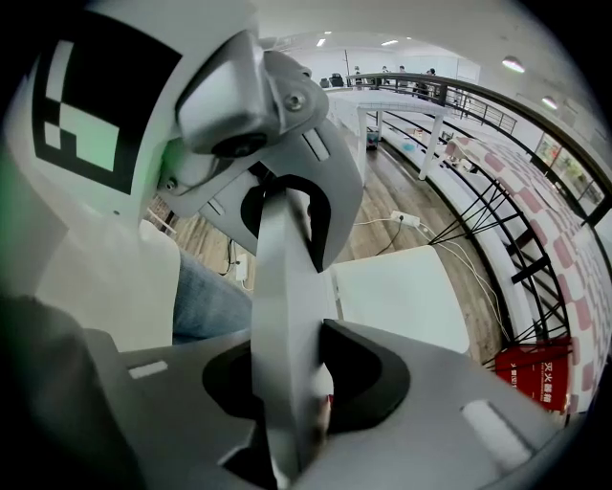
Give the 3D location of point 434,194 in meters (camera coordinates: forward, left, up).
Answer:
(1.045, -1.202, 0.505)

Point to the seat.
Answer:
(398,296)

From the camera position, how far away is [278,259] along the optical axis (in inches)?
3.12

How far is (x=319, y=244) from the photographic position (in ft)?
0.32

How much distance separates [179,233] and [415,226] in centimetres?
261.2

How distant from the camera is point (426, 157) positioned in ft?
3.27

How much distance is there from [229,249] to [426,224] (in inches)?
65.19

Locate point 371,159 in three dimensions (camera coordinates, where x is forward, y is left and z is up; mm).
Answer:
(1508, -791, 1087)

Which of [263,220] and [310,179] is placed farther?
[263,220]

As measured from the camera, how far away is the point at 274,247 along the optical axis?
0.275 ft

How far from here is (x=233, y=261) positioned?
3.690 ft

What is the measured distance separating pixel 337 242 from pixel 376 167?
177.3cm

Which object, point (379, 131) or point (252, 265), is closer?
point (252, 265)

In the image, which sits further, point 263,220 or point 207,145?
point 263,220

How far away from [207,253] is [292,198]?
4.918 ft

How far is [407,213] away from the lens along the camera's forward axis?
1009 millimetres

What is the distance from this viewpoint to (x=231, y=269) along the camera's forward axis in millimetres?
1089

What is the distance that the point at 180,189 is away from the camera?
0.05 m
